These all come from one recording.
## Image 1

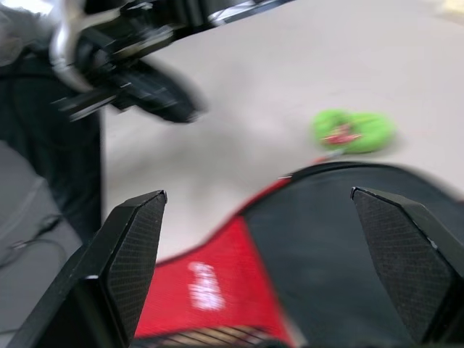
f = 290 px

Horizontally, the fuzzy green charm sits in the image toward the right.
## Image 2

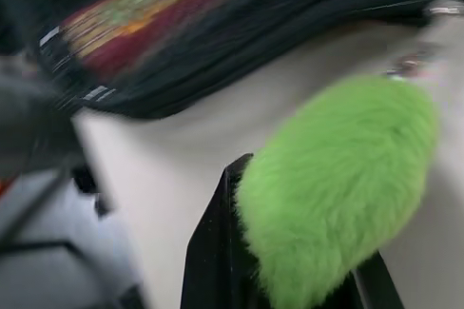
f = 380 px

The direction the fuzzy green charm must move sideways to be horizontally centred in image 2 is left.
